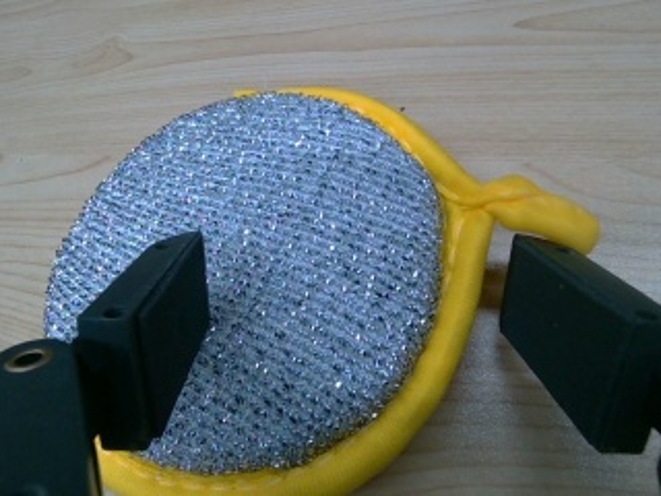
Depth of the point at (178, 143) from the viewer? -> about 5.2 in
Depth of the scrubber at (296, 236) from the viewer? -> about 4.2 in
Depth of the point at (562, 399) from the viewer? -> about 3.0 in
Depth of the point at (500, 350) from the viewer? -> about 4.4 in
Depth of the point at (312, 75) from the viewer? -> about 6.9 in
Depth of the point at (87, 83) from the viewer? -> about 8.4 in
